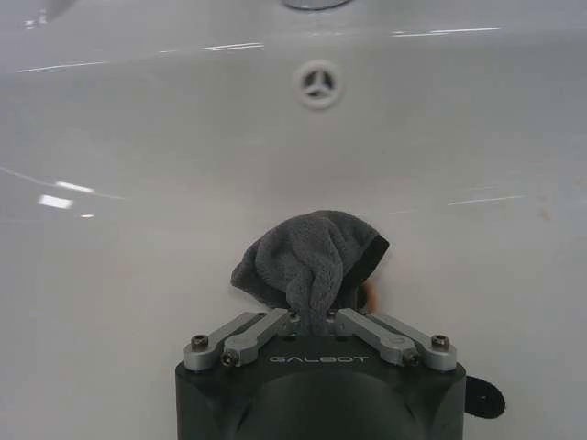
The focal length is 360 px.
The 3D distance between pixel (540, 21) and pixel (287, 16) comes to 14 cm.
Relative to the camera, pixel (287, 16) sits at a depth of 22 cm.
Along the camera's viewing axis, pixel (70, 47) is 23 cm out.
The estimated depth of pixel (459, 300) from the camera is 22 cm.
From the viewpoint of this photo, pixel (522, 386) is 20 cm away.
